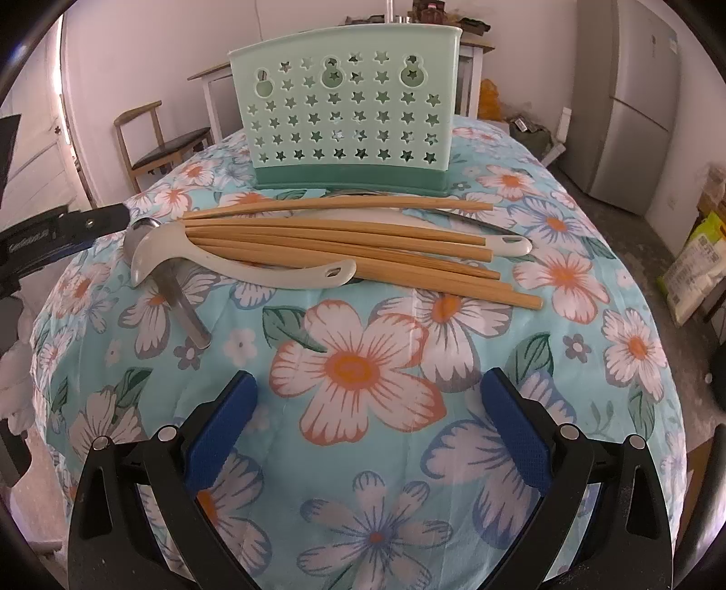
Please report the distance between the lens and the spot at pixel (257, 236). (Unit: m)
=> 0.155
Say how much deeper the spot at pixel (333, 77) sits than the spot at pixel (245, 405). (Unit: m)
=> 0.064
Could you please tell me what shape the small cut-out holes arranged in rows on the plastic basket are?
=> Star-shaped
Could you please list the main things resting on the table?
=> Green basket, wooden sticks, white utensils, metal utensil
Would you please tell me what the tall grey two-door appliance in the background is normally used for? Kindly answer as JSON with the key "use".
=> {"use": "keeping food and drinks cold"}
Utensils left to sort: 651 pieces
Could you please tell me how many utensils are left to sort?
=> 651 pieces
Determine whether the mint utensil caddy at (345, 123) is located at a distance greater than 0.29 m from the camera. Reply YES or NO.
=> NO
